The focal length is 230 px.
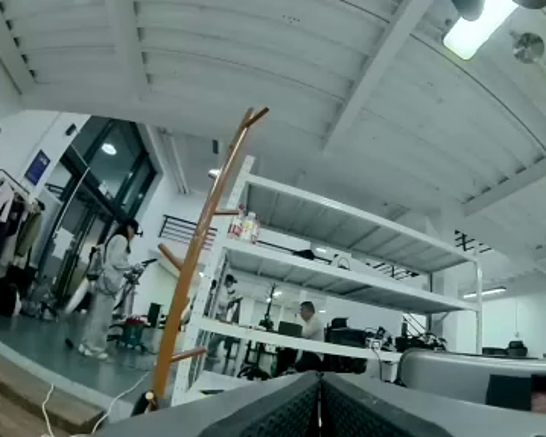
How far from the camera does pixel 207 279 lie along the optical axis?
1.08m

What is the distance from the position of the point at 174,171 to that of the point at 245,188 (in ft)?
21.30

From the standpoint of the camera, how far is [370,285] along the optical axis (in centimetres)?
121.2

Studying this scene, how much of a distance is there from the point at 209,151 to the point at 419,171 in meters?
5.13

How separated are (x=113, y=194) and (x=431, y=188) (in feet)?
21.06

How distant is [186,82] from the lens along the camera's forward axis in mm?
2069

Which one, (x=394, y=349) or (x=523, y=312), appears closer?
(x=394, y=349)

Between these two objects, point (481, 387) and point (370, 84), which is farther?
point (370, 84)

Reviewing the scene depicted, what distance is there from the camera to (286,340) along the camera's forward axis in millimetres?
1006

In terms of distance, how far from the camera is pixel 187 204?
7609mm

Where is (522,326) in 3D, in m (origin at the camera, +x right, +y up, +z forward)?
(5.422, -2.153, 2.844)

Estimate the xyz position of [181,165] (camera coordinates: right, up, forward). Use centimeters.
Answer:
(-264.7, 157.5, 674.7)

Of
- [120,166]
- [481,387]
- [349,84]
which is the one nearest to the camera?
[481,387]

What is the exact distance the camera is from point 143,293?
6543 millimetres

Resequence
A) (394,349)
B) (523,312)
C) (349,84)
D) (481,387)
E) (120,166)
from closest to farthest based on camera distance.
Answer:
1. (481,387)
2. (394,349)
3. (349,84)
4. (523,312)
5. (120,166)

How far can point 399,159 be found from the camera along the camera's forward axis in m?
2.18

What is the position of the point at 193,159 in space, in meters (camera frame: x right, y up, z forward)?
(-2.190, 1.661, 6.461)

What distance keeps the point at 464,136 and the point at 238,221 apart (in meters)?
2.07

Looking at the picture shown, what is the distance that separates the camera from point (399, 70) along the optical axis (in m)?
1.45

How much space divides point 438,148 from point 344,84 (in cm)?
109.3

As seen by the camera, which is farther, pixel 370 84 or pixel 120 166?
pixel 120 166

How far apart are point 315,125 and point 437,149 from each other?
47.51 inches

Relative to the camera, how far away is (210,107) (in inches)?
86.33
